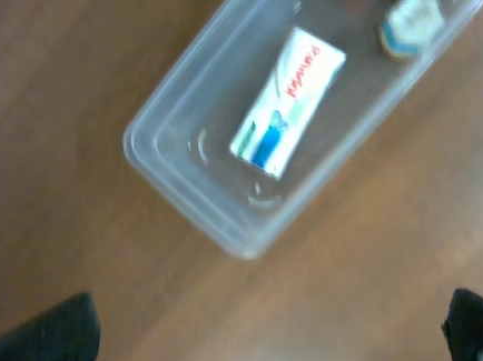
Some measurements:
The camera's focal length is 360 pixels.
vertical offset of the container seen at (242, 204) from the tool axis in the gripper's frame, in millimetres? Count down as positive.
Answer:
103
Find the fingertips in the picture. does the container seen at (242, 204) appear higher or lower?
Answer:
higher
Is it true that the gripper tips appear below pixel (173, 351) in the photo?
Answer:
no
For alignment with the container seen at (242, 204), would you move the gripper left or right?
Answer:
left
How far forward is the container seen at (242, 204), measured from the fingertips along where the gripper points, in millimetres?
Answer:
238
